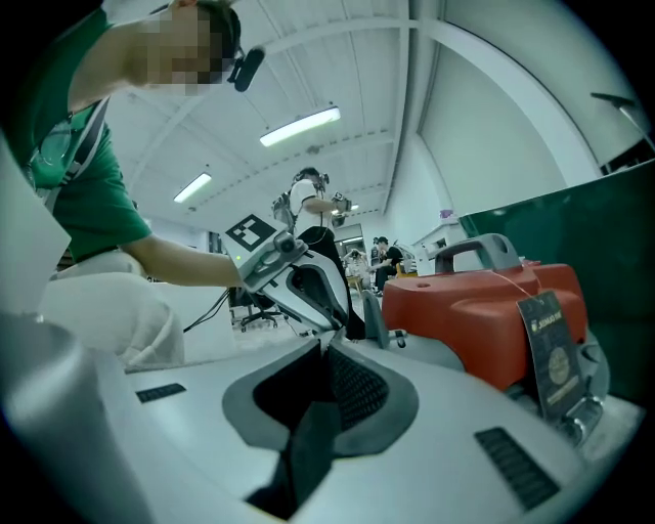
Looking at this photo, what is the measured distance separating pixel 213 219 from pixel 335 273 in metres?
5.463

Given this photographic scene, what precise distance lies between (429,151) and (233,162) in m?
3.375

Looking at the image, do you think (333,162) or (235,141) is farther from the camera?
(333,162)

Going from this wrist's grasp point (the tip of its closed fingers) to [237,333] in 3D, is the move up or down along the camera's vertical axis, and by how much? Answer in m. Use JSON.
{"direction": "down", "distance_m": 0.715}

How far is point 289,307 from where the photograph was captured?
6.48 inches

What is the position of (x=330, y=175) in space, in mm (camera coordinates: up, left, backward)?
(2158, -62, -3412)

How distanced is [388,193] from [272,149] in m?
3.442

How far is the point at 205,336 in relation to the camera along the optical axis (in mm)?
856

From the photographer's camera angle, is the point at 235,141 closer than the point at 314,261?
No

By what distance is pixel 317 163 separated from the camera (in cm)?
292.3

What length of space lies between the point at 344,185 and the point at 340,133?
1.742 metres

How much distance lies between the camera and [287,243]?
0.650 ft

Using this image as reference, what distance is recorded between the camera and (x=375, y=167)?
3255 mm

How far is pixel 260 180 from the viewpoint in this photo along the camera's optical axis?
3052mm

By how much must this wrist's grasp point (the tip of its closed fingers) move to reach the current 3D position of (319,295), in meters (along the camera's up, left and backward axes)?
(0.012, 0.003, -0.102)

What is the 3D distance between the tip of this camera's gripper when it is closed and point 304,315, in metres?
0.054

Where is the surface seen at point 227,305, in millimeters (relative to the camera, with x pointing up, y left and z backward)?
(-333, 829, -1142)

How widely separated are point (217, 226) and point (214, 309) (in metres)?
4.839

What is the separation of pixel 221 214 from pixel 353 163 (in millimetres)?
3924

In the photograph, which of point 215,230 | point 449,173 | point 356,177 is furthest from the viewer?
point 215,230

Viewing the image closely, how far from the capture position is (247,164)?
251.6 cm

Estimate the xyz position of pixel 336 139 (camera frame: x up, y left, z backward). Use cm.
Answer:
(227.5, -15.8, -235.1)

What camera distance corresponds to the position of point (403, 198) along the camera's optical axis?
323.6cm

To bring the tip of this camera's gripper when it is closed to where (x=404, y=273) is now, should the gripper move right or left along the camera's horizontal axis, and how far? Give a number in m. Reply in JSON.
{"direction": "right", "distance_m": 1.257}

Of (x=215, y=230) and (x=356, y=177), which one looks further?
(x=215, y=230)

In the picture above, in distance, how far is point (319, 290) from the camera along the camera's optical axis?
20.7 centimetres

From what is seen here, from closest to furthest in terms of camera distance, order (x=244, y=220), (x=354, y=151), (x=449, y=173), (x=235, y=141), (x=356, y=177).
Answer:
(x=244, y=220)
(x=449, y=173)
(x=235, y=141)
(x=354, y=151)
(x=356, y=177)
